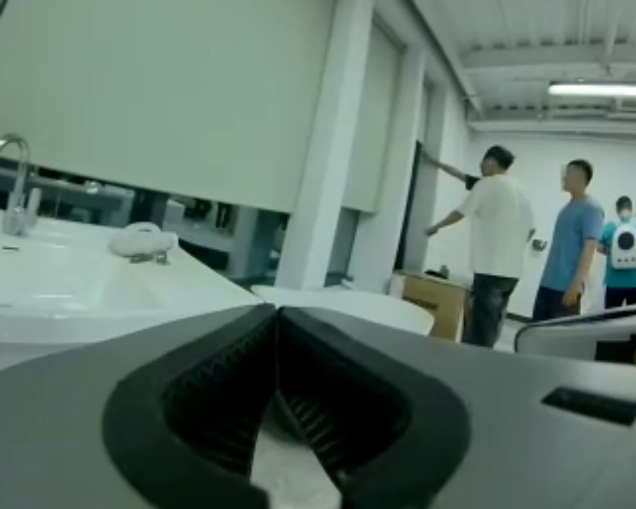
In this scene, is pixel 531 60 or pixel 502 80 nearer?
pixel 531 60

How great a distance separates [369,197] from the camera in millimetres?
2372

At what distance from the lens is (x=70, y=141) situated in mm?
739

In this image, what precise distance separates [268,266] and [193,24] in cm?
161.5

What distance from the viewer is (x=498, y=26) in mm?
2018

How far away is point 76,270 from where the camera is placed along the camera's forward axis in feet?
1.88

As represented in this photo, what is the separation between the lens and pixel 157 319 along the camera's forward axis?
485 mm

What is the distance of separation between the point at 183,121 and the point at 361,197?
5.008ft

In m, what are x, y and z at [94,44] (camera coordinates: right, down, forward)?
(-0.754, -0.664, 0.655)

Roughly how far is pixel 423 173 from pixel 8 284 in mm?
3318

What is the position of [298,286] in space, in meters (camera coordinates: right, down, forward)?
(-0.108, 0.179, 1.722)

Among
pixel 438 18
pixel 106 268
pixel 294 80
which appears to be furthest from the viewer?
pixel 438 18

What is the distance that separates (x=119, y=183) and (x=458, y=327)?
214.6 centimetres

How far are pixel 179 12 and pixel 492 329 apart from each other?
2552 millimetres

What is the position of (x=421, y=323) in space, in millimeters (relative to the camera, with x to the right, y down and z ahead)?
(555, 387, 1672)

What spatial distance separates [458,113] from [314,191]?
9.132ft

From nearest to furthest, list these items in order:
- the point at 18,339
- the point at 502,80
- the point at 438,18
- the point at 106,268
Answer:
the point at 18,339 < the point at 106,268 < the point at 438,18 < the point at 502,80

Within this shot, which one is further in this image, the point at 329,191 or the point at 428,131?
the point at 428,131

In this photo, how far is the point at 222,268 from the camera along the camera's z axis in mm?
2128

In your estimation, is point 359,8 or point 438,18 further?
point 438,18

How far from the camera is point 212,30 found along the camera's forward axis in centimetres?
96.0

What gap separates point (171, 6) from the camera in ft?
2.58

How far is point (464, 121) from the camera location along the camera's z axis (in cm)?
359.1
